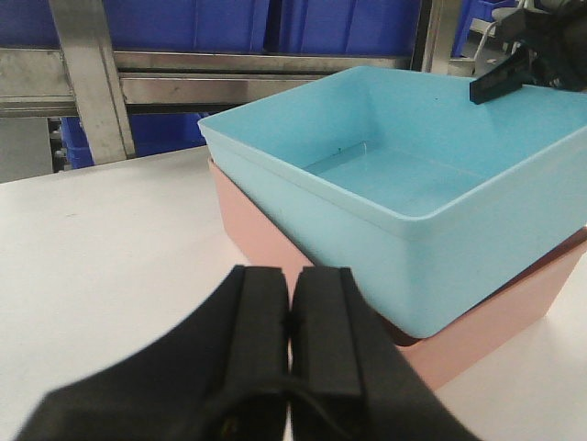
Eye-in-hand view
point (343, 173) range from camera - 0.51 metres
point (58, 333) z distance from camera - 0.40 metres
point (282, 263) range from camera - 0.37 metres
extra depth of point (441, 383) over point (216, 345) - 0.28 metres
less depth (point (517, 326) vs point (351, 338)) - point (351, 338)
